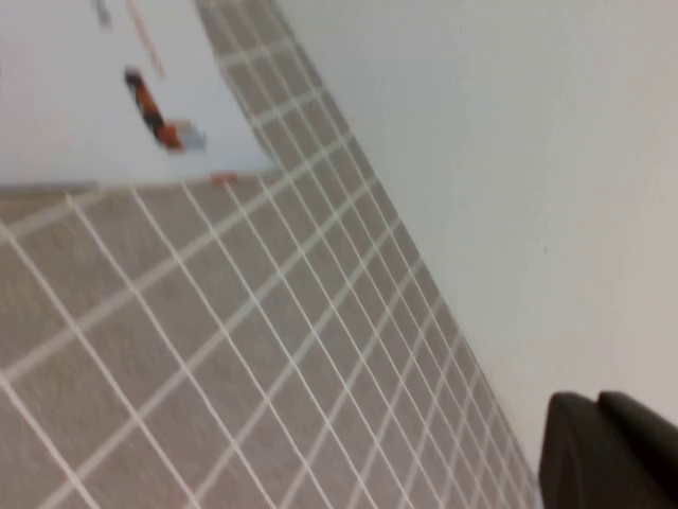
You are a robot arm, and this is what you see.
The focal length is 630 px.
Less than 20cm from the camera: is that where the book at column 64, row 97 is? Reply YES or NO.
NO
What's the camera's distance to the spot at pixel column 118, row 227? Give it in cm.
The depth is 28.9cm.
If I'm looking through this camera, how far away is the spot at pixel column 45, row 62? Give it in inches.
Approximately 11.3in.
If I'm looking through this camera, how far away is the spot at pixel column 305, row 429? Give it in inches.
Approximately 14.6in.
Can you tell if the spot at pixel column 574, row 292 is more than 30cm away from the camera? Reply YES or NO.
YES
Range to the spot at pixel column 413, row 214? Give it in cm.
The depth is 58.2cm.
